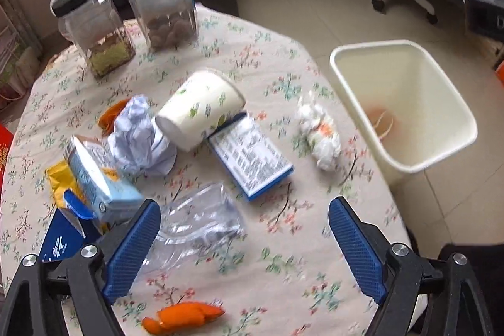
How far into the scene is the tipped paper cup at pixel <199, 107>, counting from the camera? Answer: 23.6cm from the camera.
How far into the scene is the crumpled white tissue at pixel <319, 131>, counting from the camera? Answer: 24.2cm from the camera.
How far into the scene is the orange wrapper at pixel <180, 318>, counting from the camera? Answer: 16.3cm from the camera.
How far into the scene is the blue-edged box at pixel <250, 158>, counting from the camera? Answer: 24.3cm from the camera.
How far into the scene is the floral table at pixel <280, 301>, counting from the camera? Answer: 18.5cm from the camera.
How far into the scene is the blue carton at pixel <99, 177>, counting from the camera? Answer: 21.0cm from the camera.
